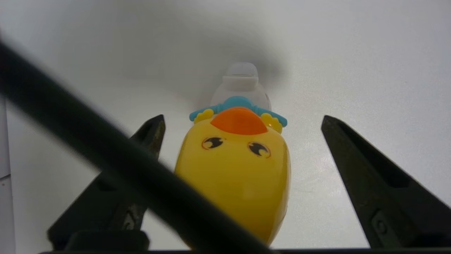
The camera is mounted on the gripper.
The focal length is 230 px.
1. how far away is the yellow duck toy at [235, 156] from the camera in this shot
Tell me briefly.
Looking through the camera, the yellow duck toy at [235, 156] is about 7.7 cm away.
